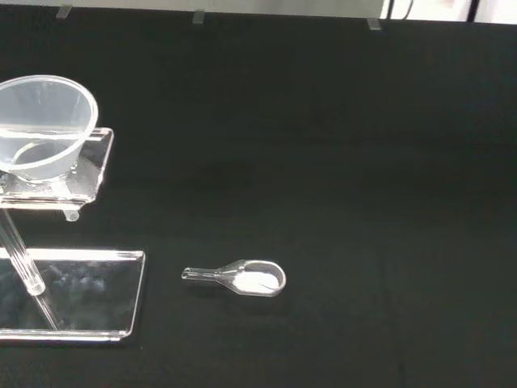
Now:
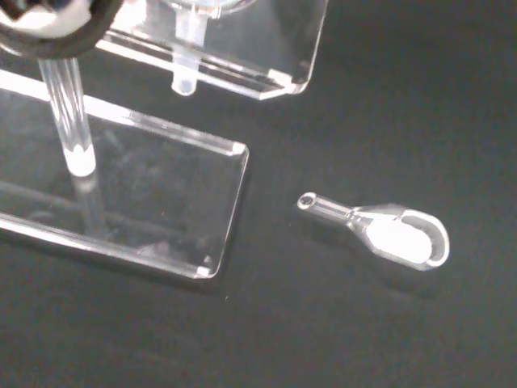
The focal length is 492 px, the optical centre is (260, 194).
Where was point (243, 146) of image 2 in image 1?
[141, 252]
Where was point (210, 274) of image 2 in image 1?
[127, 333]
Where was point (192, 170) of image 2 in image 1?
[109, 274]
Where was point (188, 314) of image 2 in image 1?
[116, 362]
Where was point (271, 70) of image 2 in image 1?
[80, 194]
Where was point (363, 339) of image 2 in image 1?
[237, 350]
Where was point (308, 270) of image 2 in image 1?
[195, 315]
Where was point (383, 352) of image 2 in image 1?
[252, 354]
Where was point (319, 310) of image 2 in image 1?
[205, 339]
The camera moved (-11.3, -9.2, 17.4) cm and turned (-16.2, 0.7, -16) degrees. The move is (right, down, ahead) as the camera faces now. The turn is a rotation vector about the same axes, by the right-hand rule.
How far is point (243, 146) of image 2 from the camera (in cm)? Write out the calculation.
In image 1: (141, 252)
Lens distortion: small
With the camera's turn undone = (141, 252) rotated by (16.2, -0.7, 16) degrees = (141, 77)
Disparity in x = 141 - 243 = -102 px
Pixels from centre = 141 - 260 = -119 px
Depth = (focal length * move right - pixels from centre * move ahead) / disparity = (492 * (-11.3) - (-119) * 17.4) / (-102) = (-5559.6 - (-2070.6)) / (-102) = -3489 / (-102) = 34.2 cm
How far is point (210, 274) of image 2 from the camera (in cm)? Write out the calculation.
In image 1: (127, 333)
Lens distortion: small
With the camera's turn undone = (127, 333) rotated by (16.2, -0.7, 16) degrees = (111, 151)
Disparity in y = 151 - 274 = -123 px
Pixels from centre = 151 - 194 = -43 px
Depth = (focal length * move down - pixels from centre * move ahead) / disparity = (492 * (-9.2) - (-43) * 17.4) / (-123) = (-4526.4 - (-748.2)) / (-123) = -3778.2 / (-123) = 30.7 cm
